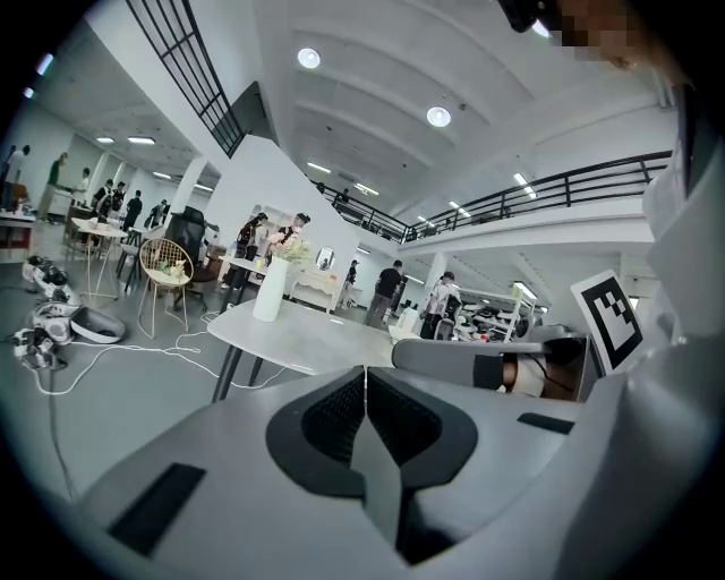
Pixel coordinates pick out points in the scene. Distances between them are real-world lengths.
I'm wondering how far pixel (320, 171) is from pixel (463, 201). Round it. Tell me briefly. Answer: Measured in 3D, the distance from pixel (463, 201) to pixel (320, 171) is 712cm.
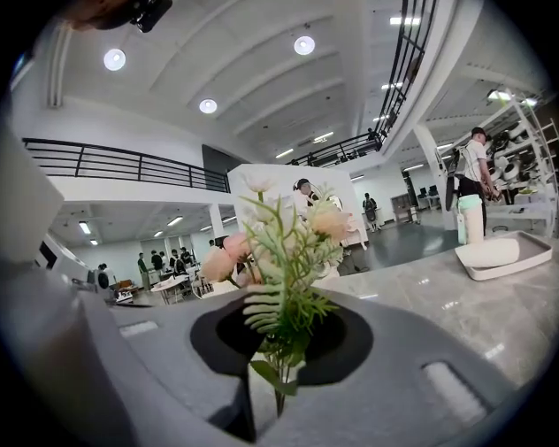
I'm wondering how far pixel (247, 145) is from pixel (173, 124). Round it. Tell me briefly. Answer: Measured in 3D, the distance from pixel (173, 124) to pixel (247, 145) is 407cm.
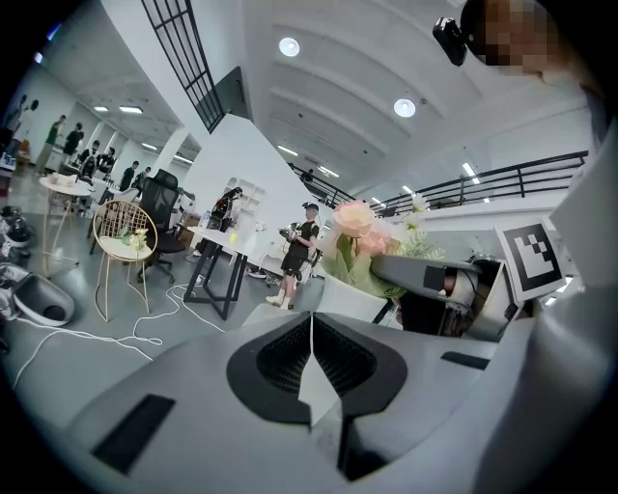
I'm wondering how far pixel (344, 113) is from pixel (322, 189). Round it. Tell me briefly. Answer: Measured in 3D, the distance from pixel (322, 189) to pixel (344, 113) is 322cm.
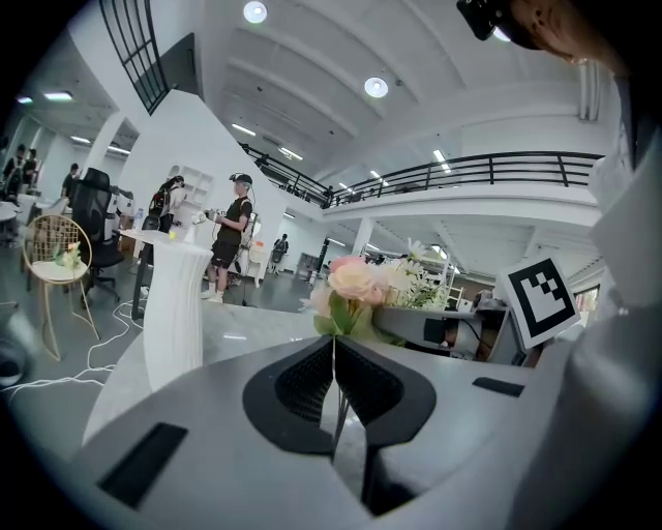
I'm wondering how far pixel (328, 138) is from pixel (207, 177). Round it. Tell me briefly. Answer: Measured in 3D, the distance from pixel (207, 177) to pixel (328, 138) is 545cm.
